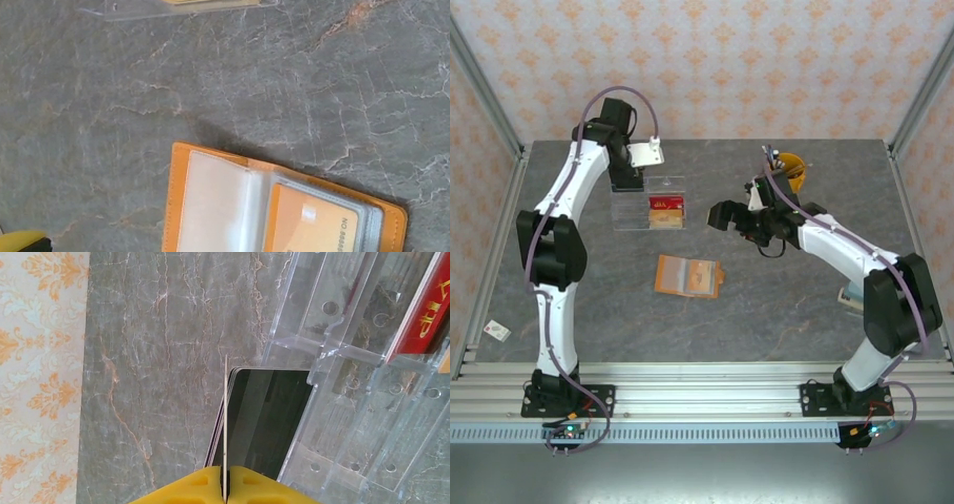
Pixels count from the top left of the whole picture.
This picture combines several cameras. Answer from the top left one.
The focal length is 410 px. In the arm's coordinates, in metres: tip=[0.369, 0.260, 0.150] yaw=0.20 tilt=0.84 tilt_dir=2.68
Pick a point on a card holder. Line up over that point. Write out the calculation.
Card holder: pixel (173, 216)
Spot straight below the gripper: (443, 175)
Error right in the image ≈ -0.163 m
Error up in the image ≈ -0.041 m
Image right, in the arm's axes = (cos(yaw), sin(yaw)) = (cos(0.20), sin(0.20)) = (0.980, 0.199)
Image up, in the arm's axes = (-sin(yaw), cos(yaw)) = (-0.199, 0.980)
Move = error right * image right + error up * image up = -0.163 * (0.980, 0.199) + (-0.041) * (-0.199, 0.980) = (-0.152, -0.073) m
Goal = tip + move = (0.369, 0.260) + (-0.152, -0.073) = (0.217, 0.187) m
Distance to move = sqrt((-0.152)^2 + (-0.073)^2) = 0.169 m
Lined up already (within 0.02 m)? 0.169 >= 0.02, so no
